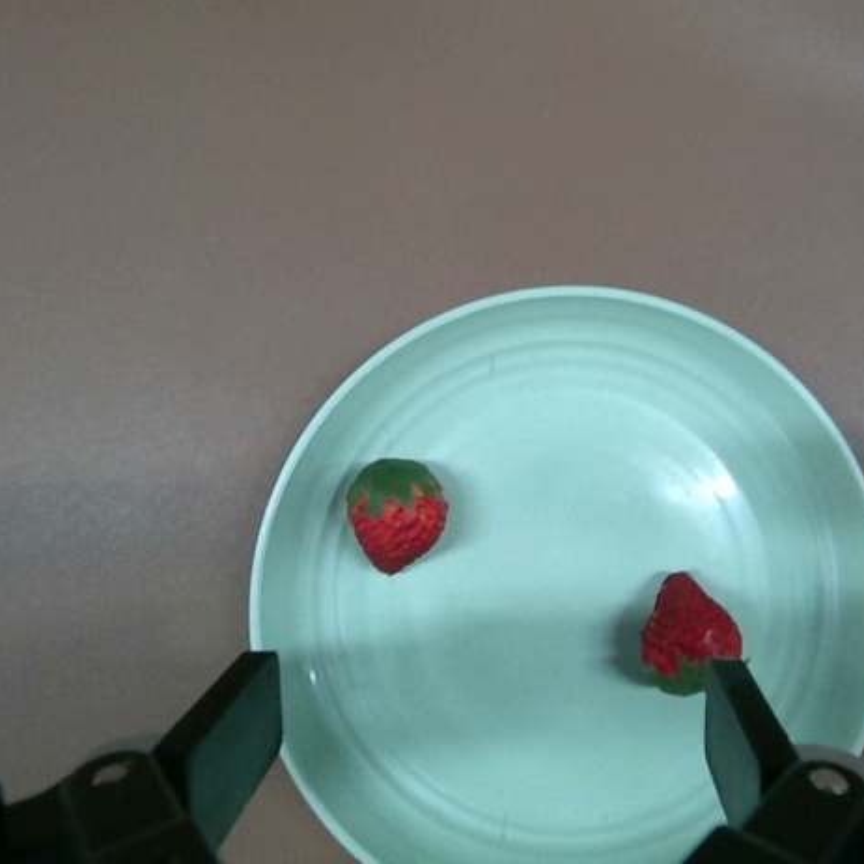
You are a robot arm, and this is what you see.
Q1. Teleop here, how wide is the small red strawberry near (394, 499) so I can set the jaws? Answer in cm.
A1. 2.9 cm

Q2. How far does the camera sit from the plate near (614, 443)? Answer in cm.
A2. 24.6 cm

